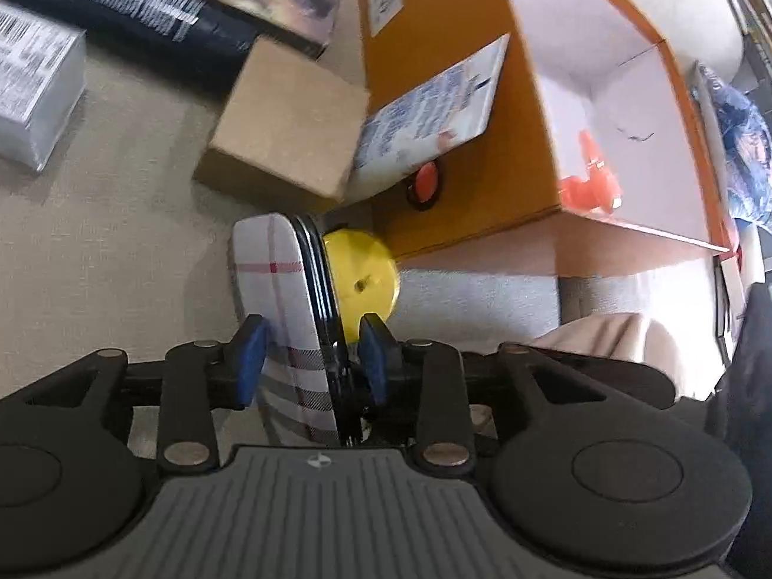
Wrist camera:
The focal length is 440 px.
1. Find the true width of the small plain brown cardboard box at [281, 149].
I'd estimate 5.9 cm.
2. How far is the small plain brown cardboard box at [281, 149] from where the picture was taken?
Maybe 17.7 cm.
